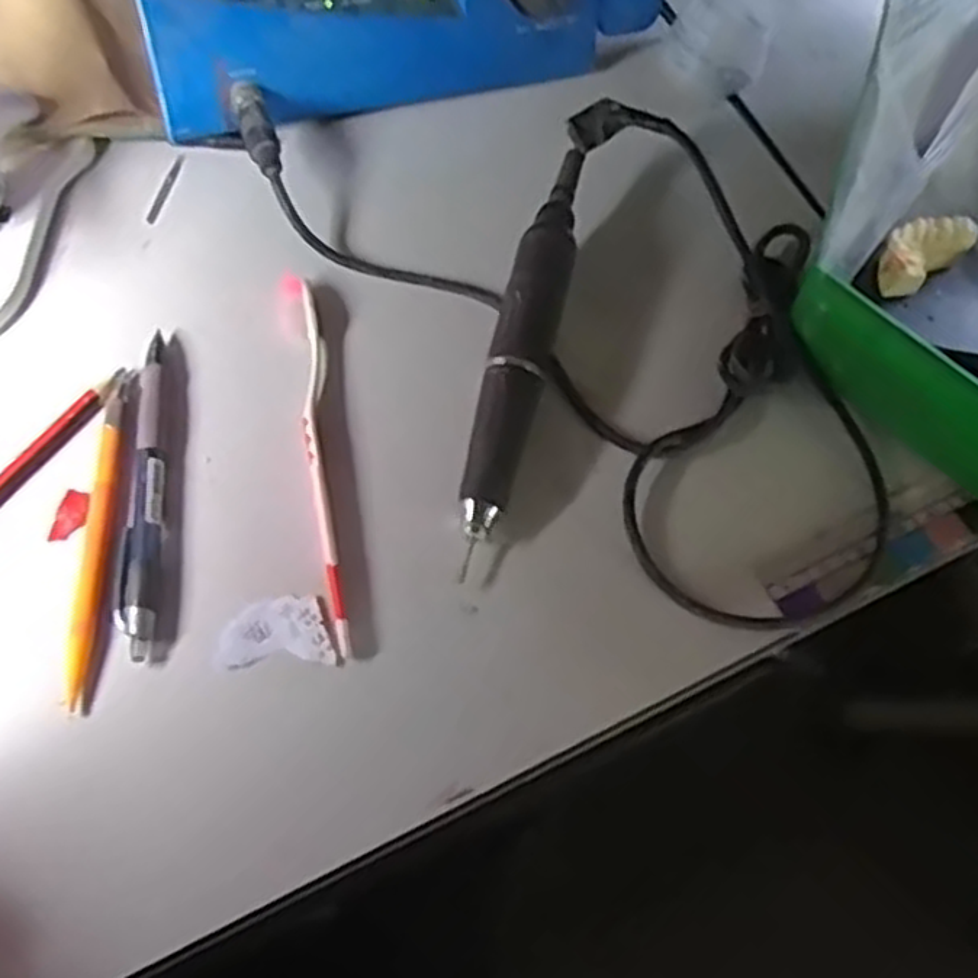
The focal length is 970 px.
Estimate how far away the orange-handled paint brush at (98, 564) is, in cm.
37.3
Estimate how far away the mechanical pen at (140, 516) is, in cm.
38.1
